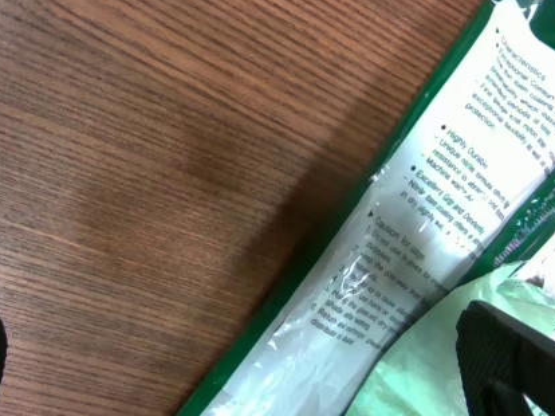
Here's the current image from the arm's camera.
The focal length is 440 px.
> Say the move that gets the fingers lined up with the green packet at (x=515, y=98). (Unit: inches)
3.7 inches to the right, 1.3 inches up
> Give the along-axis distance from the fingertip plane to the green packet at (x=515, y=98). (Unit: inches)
2.7 inches
